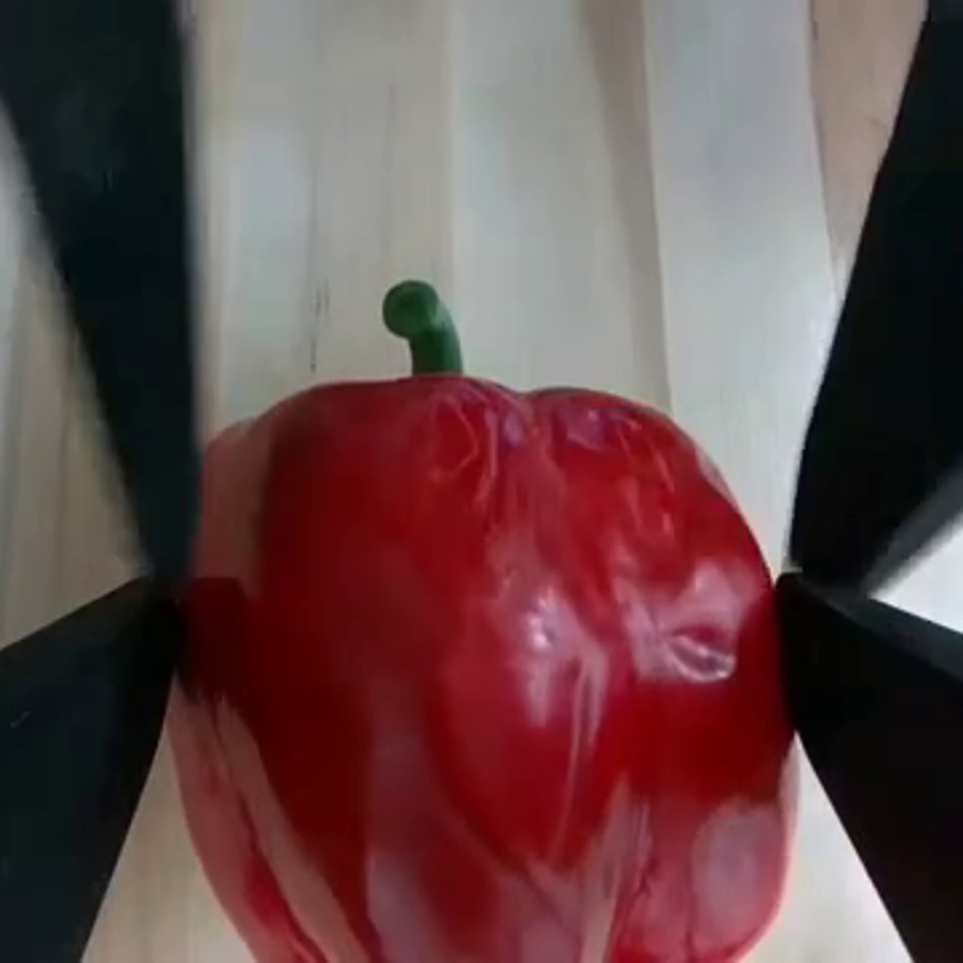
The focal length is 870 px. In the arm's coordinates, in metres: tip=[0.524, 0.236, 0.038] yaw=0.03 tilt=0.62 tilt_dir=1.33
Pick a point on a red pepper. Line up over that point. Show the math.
Red pepper: pixel (488, 667)
Where the gripper would land: (502, 630)
Offset right in the picture ≈ -0.011 m
Offset up in the picture ≈ -0.006 m
Picture right, in the arm's axes = (cos(yaw), sin(yaw)) = (cos(0.03), sin(0.03)) = (1.000, 0.030)
Picture up, in the arm's axes = (-sin(yaw), cos(yaw)) = (-0.030, 1.000)
Move = offset right × picture right + offset up × picture up = -0.011 × (1.000, 0.030) + (-0.006) × (-0.030, 1.000) = (-0.011, -0.006) m
Target = tip + move = (0.524, 0.236) + (-0.011, -0.006) = (0.513, 0.230) m
Length of the move = √((-0.011)² + (-0.006)²) = 0.013 m
Lined up before moving (within 0.02 m)? 0.013 < 0.02, so yes
